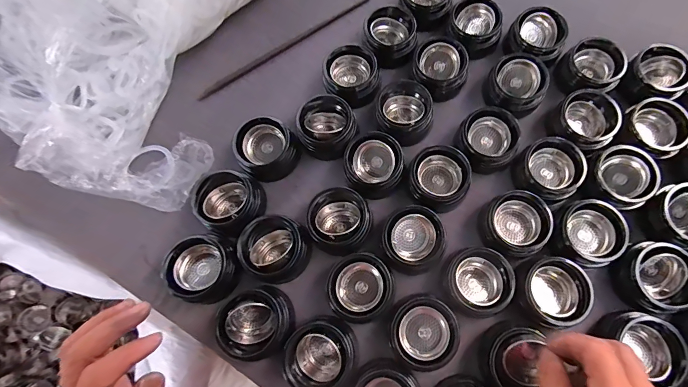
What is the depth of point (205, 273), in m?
0.33
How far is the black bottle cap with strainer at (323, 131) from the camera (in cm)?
38.2
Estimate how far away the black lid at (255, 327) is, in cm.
33.0
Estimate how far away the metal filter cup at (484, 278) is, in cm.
34.0
